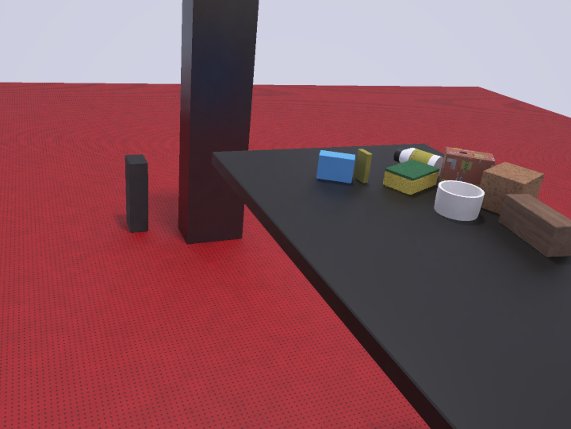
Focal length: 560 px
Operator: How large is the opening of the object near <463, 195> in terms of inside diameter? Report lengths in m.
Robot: 0.072 m
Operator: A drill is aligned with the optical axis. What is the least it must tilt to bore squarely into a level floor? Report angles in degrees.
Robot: 66 deg
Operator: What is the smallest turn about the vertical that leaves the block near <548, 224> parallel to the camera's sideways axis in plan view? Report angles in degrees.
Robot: 75 deg
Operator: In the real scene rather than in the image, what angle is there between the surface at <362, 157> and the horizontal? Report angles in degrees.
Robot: 90 deg
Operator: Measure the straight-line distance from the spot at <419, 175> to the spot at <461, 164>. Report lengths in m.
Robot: 0.094 m
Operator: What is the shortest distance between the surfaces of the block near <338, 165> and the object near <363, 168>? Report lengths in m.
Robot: 0.005 m
